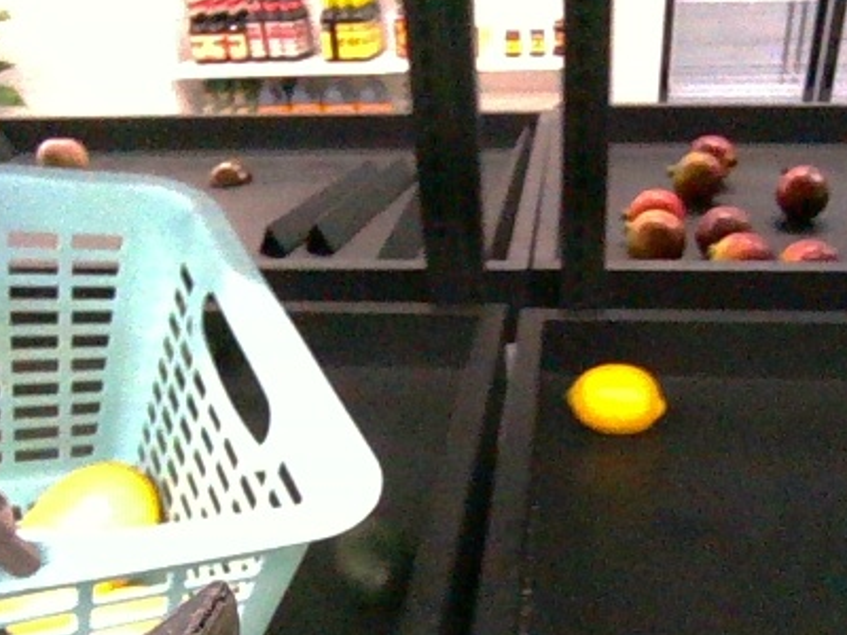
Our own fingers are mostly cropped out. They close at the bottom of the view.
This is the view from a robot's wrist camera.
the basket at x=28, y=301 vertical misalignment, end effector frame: Down by 96 millimeters.
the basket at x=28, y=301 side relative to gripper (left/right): Left.
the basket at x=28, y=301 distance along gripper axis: 346 millimeters.
